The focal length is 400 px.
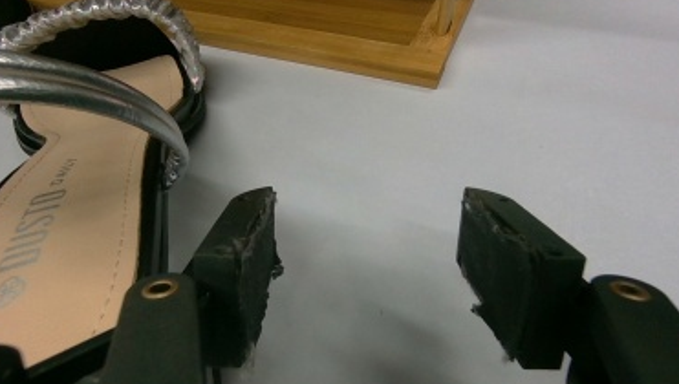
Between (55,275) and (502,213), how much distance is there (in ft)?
0.32

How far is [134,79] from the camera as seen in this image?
7.67 inches

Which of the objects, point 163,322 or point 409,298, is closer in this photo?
point 163,322

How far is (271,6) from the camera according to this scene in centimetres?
26.2

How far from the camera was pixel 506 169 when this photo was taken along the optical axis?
6.56 inches

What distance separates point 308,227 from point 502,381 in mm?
81

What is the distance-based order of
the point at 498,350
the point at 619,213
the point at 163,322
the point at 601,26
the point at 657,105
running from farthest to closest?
the point at 601,26, the point at 657,105, the point at 619,213, the point at 498,350, the point at 163,322

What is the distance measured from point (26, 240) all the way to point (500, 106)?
18.9 cm

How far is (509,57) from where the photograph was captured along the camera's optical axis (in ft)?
0.71

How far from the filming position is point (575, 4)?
253 mm

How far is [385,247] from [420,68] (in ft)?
0.33

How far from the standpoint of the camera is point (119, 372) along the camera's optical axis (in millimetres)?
49

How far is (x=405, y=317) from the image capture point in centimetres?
12.8

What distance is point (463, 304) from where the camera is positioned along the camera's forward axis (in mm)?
130

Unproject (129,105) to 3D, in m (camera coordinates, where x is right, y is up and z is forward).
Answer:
(-0.050, 0.021, 0.094)

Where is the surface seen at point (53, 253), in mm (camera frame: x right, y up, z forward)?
(-65, -14, 89)

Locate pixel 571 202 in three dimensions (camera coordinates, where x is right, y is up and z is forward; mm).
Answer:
(90, -4, 154)

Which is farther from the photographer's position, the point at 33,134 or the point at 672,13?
the point at 672,13

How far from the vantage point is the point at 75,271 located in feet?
0.28

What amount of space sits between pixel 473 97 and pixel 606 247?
0.09m

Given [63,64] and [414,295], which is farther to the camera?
[414,295]

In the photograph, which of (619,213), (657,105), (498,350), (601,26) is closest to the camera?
(498,350)
